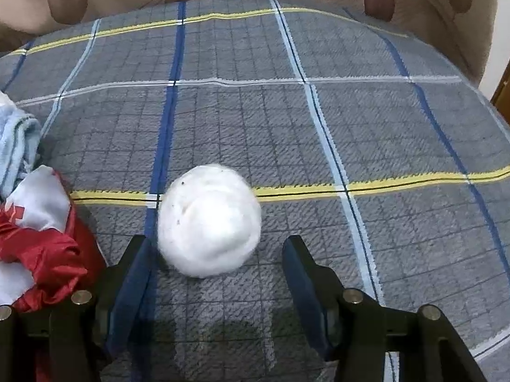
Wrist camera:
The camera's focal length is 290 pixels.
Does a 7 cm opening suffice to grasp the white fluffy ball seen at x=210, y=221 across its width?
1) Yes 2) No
1
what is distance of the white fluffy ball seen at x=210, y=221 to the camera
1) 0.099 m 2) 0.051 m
1
